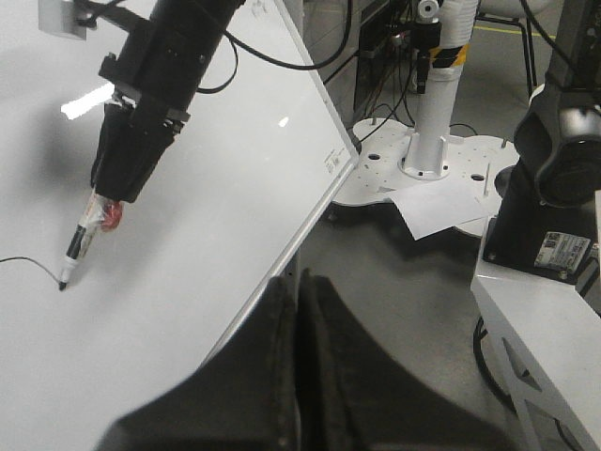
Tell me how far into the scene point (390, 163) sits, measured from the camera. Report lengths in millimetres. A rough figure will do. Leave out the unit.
2071
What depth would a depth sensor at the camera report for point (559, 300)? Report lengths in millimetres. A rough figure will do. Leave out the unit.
486
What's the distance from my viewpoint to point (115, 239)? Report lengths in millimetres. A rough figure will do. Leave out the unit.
443
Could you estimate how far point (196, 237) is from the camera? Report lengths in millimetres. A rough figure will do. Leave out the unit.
523
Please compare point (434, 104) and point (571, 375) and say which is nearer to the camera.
point (571, 375)
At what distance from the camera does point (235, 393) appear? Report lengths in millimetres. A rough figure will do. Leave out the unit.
64
